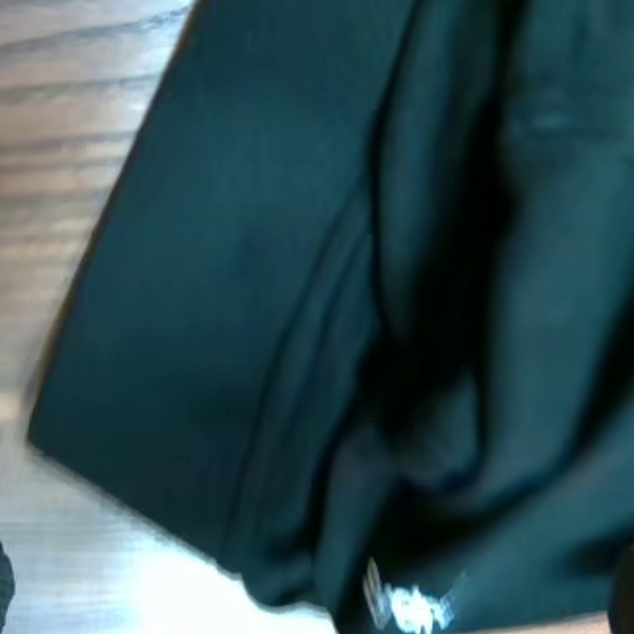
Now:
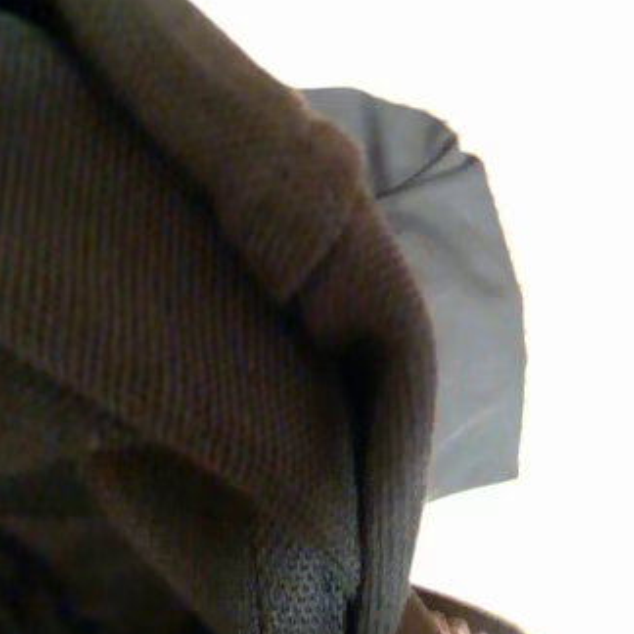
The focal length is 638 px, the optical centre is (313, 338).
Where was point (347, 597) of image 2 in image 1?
moved
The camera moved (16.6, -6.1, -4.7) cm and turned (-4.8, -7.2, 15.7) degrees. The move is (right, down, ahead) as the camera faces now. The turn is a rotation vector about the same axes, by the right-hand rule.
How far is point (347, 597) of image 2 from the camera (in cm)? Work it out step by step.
In image 1: it moved, so can't triangulate
Depth by eye ≈ 6.8 cm
